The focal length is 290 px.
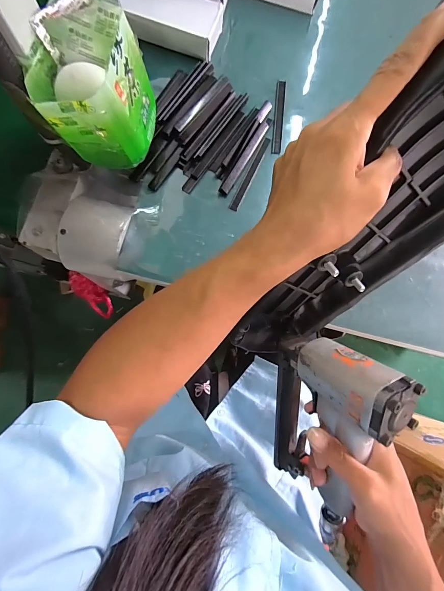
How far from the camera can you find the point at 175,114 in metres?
0.370

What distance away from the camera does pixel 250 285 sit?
189 millimetres

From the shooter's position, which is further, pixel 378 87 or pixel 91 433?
pixel 91 433

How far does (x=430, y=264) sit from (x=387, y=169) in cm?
25.0

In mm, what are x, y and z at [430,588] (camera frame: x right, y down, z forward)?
(165, 232, 223)

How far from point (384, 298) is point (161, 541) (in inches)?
12.45

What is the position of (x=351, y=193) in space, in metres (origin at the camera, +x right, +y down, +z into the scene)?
(0.073, -0.058, 0.162)

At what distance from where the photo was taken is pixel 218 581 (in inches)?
6.71

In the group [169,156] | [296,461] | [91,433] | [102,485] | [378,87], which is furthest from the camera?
[169,156]

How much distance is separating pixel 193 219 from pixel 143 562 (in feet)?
1.005

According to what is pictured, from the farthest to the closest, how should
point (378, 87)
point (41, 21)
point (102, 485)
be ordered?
point (41, 21) > point (102, 485) > point (378, 87)

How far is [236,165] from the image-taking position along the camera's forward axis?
0.364 meters

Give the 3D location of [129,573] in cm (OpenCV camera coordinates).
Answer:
(-4.7, 14.4, 15.2)

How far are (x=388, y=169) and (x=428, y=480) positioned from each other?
64.4 centimetres

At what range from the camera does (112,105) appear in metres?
0.248

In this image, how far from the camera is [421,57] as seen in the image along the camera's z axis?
0.146 metres

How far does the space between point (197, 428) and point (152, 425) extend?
67mm

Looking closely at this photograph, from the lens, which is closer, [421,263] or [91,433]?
[91,433]

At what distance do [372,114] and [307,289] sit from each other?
0.167 meters

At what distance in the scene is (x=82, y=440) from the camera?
0.638 feet

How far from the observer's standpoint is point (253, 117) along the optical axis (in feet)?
1.251

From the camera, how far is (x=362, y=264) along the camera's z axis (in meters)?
0.285

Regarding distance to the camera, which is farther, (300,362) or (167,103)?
(167,103)
